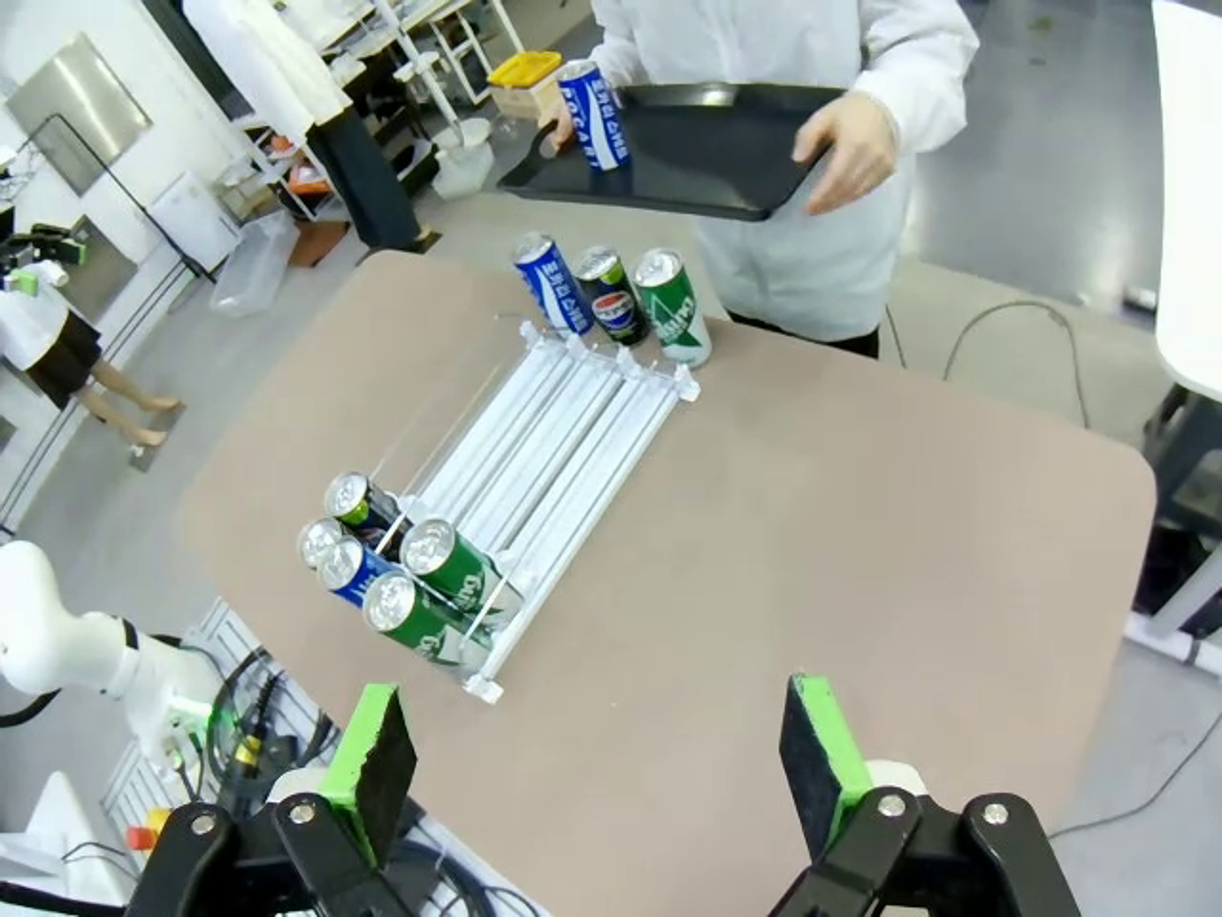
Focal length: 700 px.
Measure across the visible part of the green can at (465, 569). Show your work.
Real size ~ 5.0 cm
Edges: (443, 595), (481, 552)
Apparent size = sqrt((481 - 443)**2 + (595 - 552)**2) = 57 px
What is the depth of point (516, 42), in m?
3.27
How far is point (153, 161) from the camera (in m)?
3.24
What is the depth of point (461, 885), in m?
0.66
